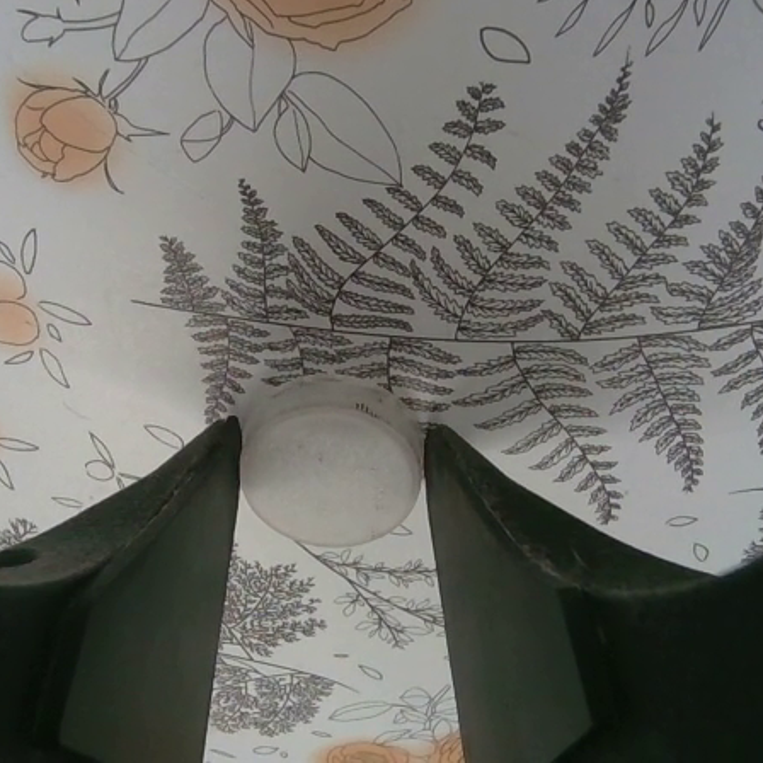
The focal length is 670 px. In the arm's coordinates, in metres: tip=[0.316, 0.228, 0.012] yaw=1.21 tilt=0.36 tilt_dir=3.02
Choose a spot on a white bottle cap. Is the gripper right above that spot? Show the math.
White bottle cap: at (332, 447)
Spot straight below the gripper: (331, 437)
Gap right in the image ~ 0.001 m
Gap up in the image ~ 0.000 m
Image right, in the arm's axes = (cos(yaw), sin(yaw)) = (cos(1.21), sin(1.21)) = (0.353, 0.936)
Image up, in the arm's axes = (-sin(yaw), cos(yaw)) = (-0.936, 0.353)
Move = gap right * image right + gap up * image up = 0.001 * (0.353, 0.936) + 0.000 * (-0.936, 0.353) = (0.000, 0.001) m
Target = tip + move = (0.316, 0.228) + (0.000, 0.001) = (0.316, 0.229) m
Distance to move = sqrt(0.000**2 + 0.001**2) = 0.001 m
Lined up (within 0.02 m)? 0.001 < 0.02, so yes
